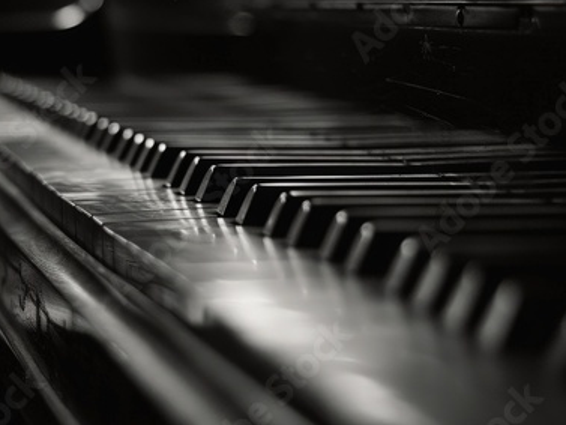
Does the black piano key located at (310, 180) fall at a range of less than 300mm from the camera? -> no
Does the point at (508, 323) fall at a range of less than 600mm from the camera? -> yes
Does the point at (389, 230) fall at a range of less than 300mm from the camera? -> no
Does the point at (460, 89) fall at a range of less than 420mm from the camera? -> no
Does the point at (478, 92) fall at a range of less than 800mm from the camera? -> yes
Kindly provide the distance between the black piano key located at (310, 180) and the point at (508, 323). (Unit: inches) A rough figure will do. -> about 6in
